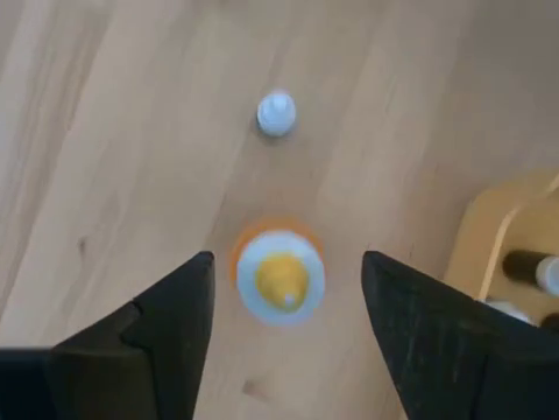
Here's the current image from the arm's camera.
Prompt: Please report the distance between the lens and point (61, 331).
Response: The camera sees point (61, 331) at a depth of 19.5 centimetres.

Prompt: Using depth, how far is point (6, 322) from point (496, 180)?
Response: The distance of point (6, 322) from point (496, 180) is about 27.9 centimetres.

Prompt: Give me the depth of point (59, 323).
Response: In camera coordinates, point (59, 323) has a depth of 19.5 centimetres.

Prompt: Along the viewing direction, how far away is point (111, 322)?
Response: Point (111, 322) has a depth from the camera of 6.2 centimetres.

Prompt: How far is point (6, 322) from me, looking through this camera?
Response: From where the picture was taken, point (6, 322) is about 19.3 centimetres away.

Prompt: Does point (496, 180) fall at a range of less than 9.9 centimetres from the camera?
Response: no

